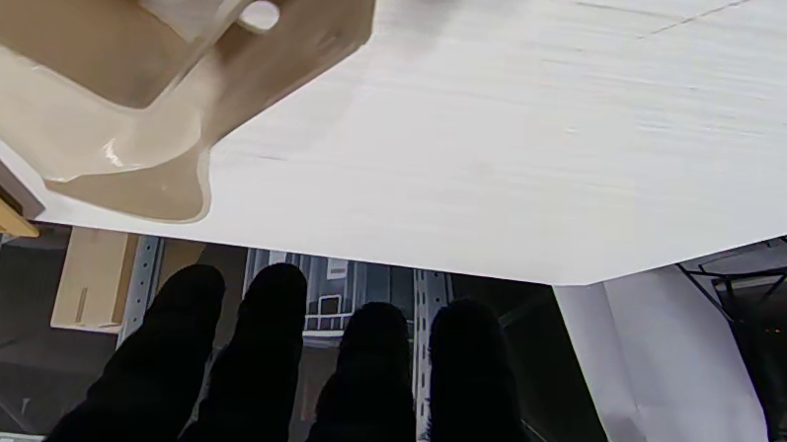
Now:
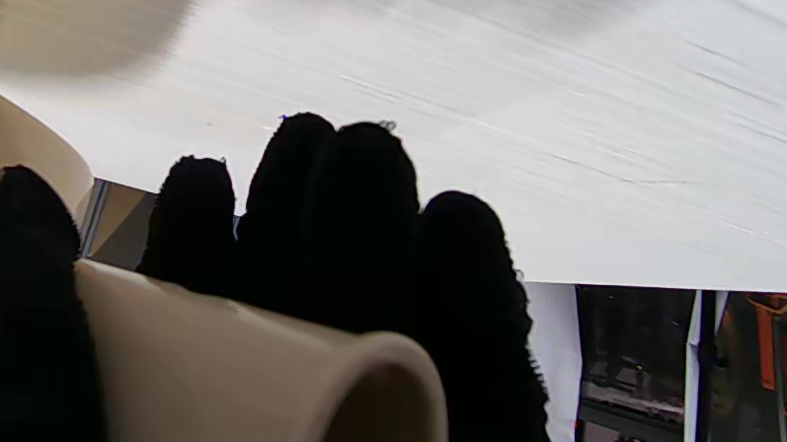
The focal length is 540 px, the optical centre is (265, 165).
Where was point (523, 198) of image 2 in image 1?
[577, 117]
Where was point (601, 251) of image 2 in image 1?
[707, 191]
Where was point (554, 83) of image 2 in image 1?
out of view
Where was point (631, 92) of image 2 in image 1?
out of view
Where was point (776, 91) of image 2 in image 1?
out of view
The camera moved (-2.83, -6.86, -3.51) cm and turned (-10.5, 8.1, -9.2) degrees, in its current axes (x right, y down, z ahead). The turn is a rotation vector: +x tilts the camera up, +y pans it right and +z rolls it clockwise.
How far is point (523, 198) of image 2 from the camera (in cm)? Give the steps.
In image 1: (577, 117)
Lens distortion: small
Without the rotation = (577, 117) rotated by (10.5, -8.1, 9.2) degrees = (500, 65)
Disparity in y = 65 - 198 = -133 px
Pixels from centre = 65 - 165 = -100 px
Depth = (focal length · move down - pixels from centre · move ahead) / disparity = (540 · (-6.86) - (-100) · (-3.51)) / (-133) = (-3704.4 - 351) / (-133) = -4055.4 / (-133) = 30.5 cm
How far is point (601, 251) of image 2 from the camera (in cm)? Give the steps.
In image 1: (707, 191)
Lens distortion: small
Without the rotation = (707, 191) rotated by (10.5, -8.1, 9.2) degrees = (590, 152)
Disparity in y = 152 - 251 = -99 px
Pixels from centre = 152 - 165 = -13 px
Depth = (focal length · move down - pixels from centre · move ahead) / disparity = (540 · (-6.86) - (-13) · (-3.51)) / (-99) = (-3704.4 - 45.63) / (-99) = -3750.03 / (-99) = 37.9 cm
